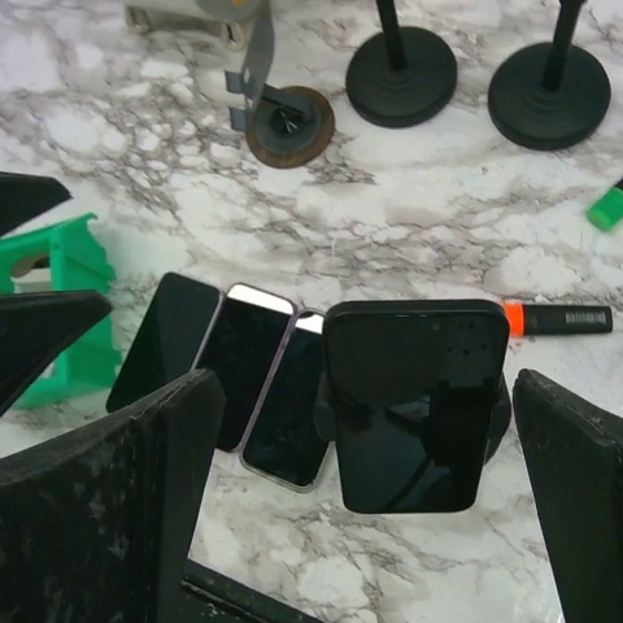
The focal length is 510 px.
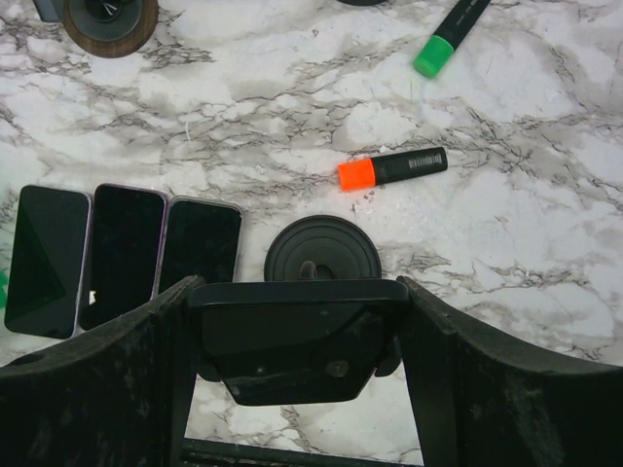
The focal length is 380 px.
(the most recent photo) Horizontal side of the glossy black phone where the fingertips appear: right
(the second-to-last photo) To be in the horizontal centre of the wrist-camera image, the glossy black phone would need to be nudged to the left.
